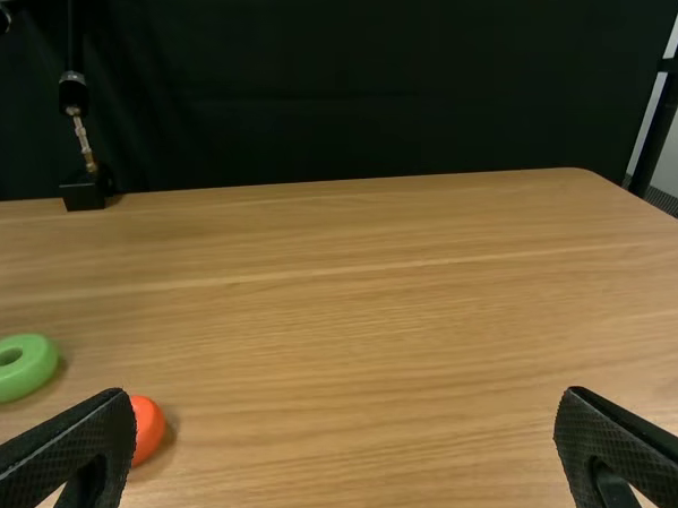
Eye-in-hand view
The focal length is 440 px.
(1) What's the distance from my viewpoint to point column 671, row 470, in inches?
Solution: 2.4
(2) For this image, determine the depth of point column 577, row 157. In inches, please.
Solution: 30.3
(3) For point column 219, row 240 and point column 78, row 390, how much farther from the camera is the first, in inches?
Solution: 7.0
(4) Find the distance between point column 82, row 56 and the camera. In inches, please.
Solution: 22.1
